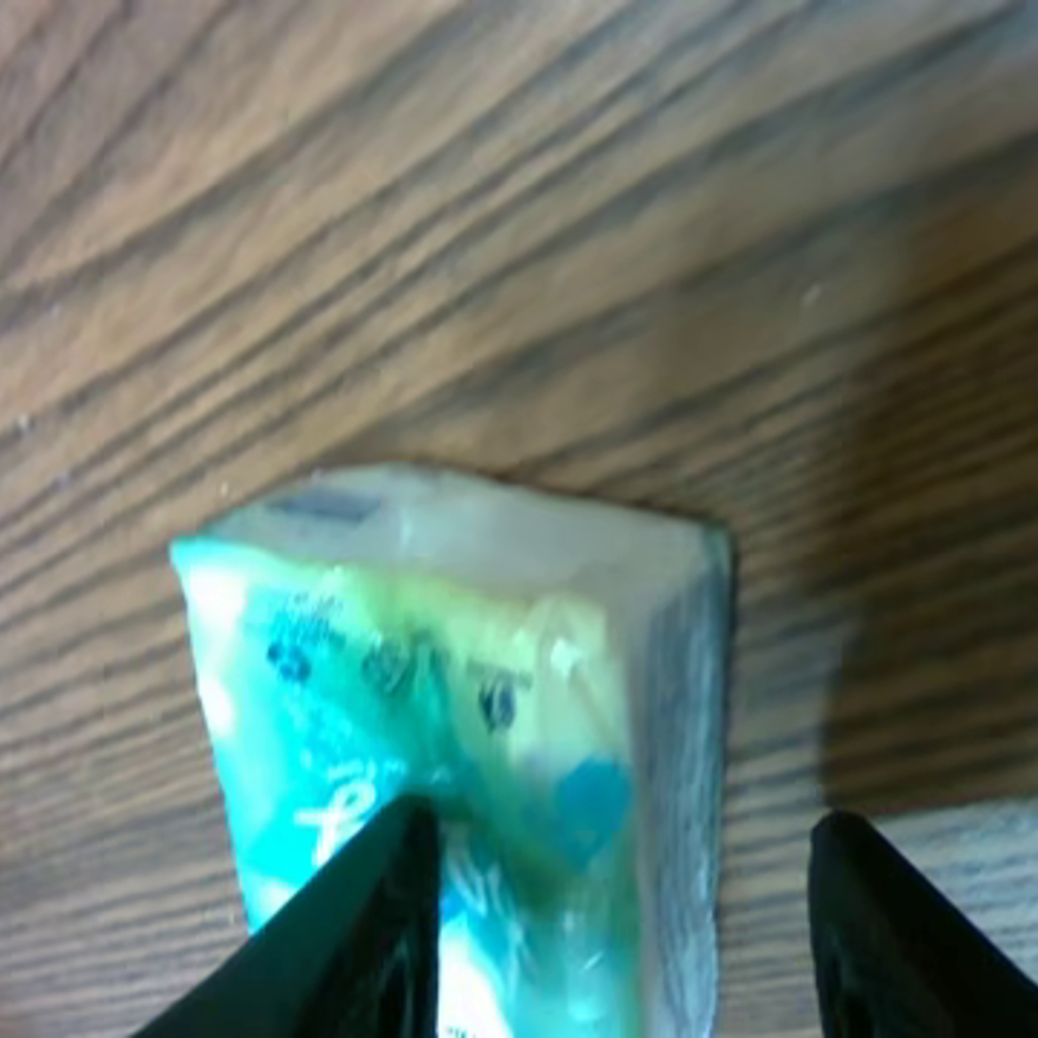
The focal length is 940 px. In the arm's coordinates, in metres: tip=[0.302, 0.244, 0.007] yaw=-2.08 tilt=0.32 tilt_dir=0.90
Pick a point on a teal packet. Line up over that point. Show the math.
Teal packet: pixel (462, 624)
Spot straight below the gripper: (646, 858)
Offset right in the image ≈ -0.016 m
Offset up in the image ≈ 0.028 m
Image right, in the arm's axes = (cos(yaw), sin(yaw)) = (cos(-2.08), sin(-2.08)) = (-0.487, -0.873)
Image up, in the arm's axes = (-sin(yaw), cos(yaw)) = (0.873, -0.487)
Move = offset right × image right + offset up × image up = -0.016 × (-0.487, -0.873) + 0.028 × (0.873, -0.487) = (0.032, 0.000) m
Target = tip + move = (0.302, 0.244) + (0.032, 0.000) = (0.334, 0.244) m
Length of the move = √(0.032² + 0.000²) = 0.032 m
Lined up before the move (within 0.02 m)? 0.032 ≥ 0.02, so no
